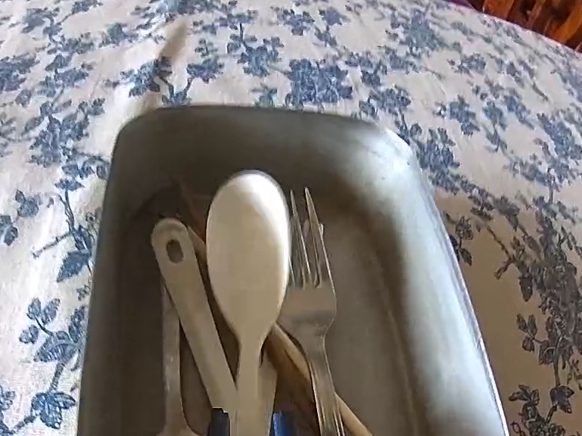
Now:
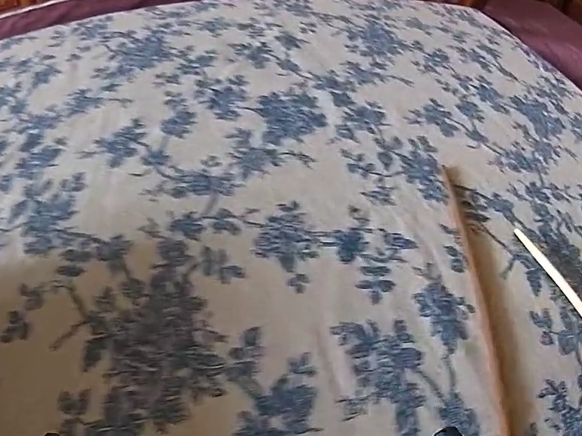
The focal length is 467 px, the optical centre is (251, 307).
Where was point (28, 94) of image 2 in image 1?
[327, 28]
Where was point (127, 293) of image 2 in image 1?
[530, 246]
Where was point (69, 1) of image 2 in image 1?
out of view
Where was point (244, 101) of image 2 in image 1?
[528, 114]
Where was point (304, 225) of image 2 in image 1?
out of view
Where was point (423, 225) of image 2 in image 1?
out of view
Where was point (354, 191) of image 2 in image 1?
out of view
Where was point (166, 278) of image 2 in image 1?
[549, 243]
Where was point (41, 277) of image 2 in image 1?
[459, 212]
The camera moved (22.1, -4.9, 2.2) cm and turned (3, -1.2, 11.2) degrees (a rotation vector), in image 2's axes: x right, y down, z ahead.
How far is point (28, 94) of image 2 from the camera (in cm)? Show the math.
Same point in image 1: (327, 28)
Lens distortion: too large to triangulate
Estimated depth ≈ 34.2 cm
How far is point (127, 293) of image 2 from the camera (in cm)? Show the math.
Same point in image 1: (530, 246)
Lens distortion: too large to triangulate
Estimated depth ≈ 21.7 cm
